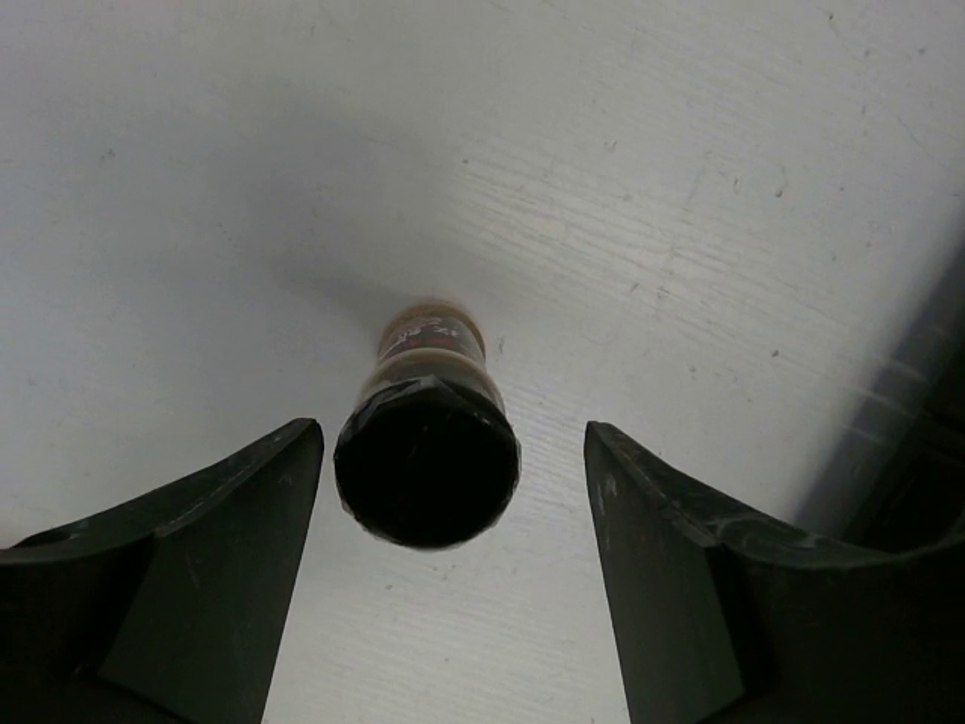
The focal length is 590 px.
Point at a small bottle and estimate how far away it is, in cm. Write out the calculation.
Pixel: (427, 451)
Opposite edges: (361, 397), (518, 466)
Apparent span = √((518 - 361)² + (466 - 397)²) = 171 px
True span ≈ 3.8 cm
Distance = focal length · true span / apparent span = 590 · 3.8 / 171 = 13.1 cm
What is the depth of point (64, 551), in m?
0.07
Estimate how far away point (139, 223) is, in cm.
21.1
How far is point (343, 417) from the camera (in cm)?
23.6
